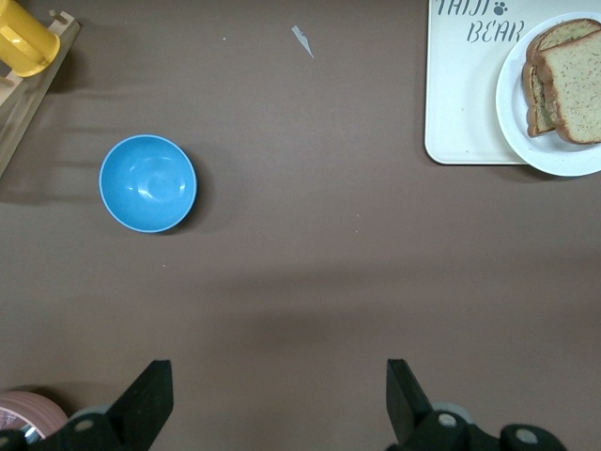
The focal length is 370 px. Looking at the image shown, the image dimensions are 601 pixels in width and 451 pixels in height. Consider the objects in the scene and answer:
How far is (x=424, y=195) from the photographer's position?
1.807 feet

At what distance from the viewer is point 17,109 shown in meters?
0.520

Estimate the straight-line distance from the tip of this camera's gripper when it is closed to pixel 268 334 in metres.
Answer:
0.420

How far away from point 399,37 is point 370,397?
554 millimetres

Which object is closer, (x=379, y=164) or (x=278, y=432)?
(x=379, y=164)

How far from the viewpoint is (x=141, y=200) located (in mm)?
537

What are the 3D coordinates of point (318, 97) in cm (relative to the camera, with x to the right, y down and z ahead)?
(2.3, -19.6, 53.7)

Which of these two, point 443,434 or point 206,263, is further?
point 206,263

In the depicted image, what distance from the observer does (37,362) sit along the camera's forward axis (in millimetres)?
573

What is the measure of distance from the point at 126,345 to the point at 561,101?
28.44 inches

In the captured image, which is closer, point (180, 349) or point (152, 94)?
point (152, 94)

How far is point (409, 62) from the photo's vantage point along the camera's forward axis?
533 millimetres

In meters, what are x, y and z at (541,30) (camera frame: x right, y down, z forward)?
(0.330, -0.276, 0.501)

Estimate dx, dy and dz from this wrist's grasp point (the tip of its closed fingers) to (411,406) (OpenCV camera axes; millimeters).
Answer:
(45, -6, -50)

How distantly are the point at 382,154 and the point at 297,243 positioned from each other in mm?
186

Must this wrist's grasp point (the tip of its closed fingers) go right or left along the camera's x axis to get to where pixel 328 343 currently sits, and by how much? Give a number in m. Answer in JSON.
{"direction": "right", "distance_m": 0.049}

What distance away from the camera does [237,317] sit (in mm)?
567

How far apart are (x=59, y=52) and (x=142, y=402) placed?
58.0 centimetres

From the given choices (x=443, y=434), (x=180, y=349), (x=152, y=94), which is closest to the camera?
(x=443, y=434)

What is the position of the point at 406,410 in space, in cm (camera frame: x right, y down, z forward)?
(3.4, 5.9, 11.9)

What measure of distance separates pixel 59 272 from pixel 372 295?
0.487m

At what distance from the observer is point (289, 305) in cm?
56.5

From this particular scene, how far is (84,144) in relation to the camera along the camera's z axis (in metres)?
0.542

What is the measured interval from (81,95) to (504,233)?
26.46 inches

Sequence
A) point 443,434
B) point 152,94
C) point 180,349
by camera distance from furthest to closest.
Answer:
point 180,349
point 152,94
point 443,434

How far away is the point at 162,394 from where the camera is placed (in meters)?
0.142

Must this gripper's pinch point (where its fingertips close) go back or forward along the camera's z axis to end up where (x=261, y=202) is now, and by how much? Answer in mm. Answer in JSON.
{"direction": "forward", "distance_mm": 387}
